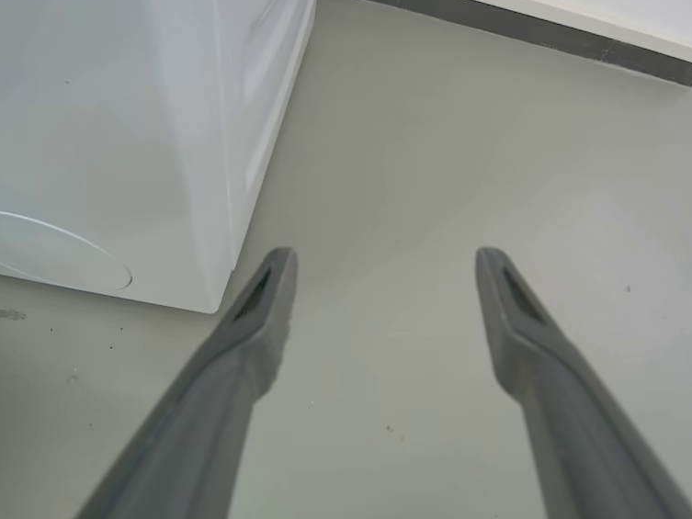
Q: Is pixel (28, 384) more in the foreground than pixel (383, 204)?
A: yes
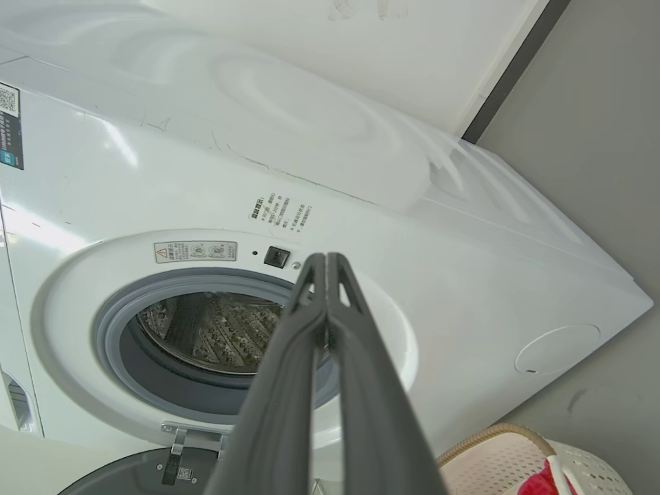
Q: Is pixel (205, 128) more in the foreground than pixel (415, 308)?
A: yes
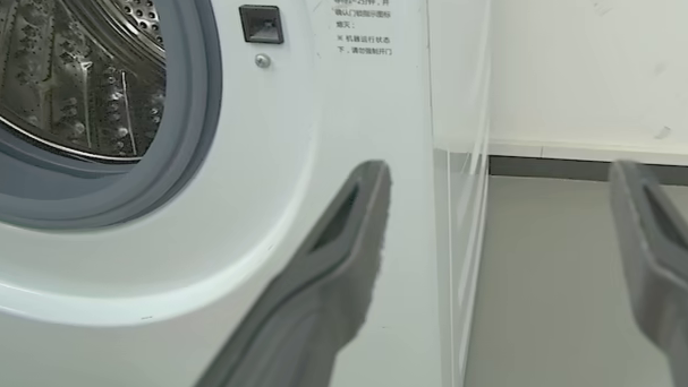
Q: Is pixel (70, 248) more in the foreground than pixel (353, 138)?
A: no
